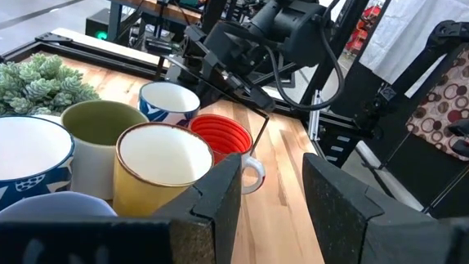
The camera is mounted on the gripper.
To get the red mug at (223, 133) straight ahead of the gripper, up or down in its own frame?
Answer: In the gripper frame, pointing straight at the red mug at (223, 133) requires the gripper to move down.
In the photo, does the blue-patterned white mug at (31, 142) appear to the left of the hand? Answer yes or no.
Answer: yes
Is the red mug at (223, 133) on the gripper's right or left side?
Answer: From what I can see, left.
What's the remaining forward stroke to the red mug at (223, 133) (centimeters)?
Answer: 25.1 cm forward.
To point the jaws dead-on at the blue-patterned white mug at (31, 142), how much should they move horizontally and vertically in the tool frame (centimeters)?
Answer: Move the gripper 20.4 cm left and 4.3 cm down.
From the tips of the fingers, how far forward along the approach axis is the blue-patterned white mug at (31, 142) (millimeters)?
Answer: The blue-patterned white mug at (31, 142): 112 mm.
